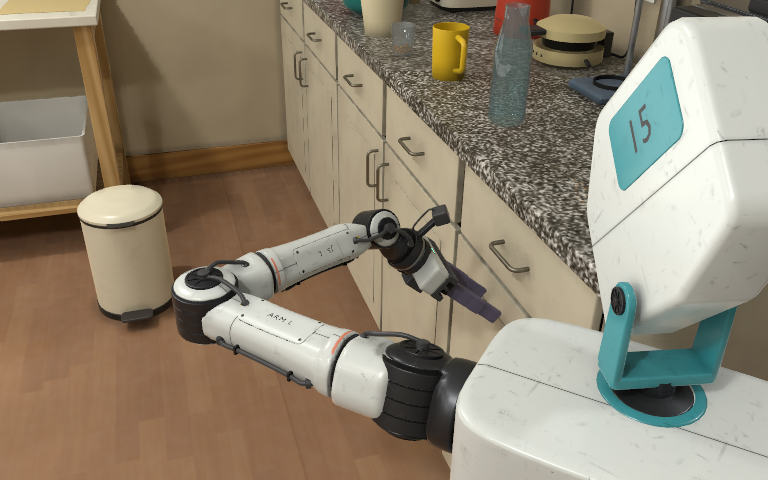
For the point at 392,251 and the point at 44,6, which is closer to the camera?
the point at 392,251

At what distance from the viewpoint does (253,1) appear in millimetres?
2974

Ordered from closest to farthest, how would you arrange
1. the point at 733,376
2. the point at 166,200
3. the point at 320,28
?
the point at 733,376, the point at 320,28, the point at 166,200

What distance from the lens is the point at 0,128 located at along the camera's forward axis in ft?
9.22

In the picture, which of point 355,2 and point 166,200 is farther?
point 166,200

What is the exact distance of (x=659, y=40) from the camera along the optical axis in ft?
1.90

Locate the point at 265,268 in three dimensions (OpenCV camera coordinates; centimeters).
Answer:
(-16.2, 3.9, 98.5)

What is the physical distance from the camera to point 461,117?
138.6 cm

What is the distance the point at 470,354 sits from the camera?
1.44 metres

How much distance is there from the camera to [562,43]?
164.8 cm

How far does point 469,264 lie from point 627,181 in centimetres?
74.6

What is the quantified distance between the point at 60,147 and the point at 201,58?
779mm

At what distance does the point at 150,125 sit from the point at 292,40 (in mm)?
758

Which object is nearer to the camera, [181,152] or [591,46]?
[591,46]

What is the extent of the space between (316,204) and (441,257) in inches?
65.86

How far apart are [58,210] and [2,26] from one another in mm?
646

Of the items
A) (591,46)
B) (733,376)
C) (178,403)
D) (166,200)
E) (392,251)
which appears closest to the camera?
(733,376)

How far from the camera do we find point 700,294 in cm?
56.5

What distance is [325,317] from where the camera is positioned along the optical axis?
7.657 ft

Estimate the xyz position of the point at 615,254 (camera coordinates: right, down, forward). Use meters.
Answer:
(0.218, 0.014, 0.679)

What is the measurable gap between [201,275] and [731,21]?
658 millimetres

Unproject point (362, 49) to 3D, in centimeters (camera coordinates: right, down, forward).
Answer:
(-5.4, -47.8, 180.7)

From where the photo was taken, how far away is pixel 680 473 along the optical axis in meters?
0.61
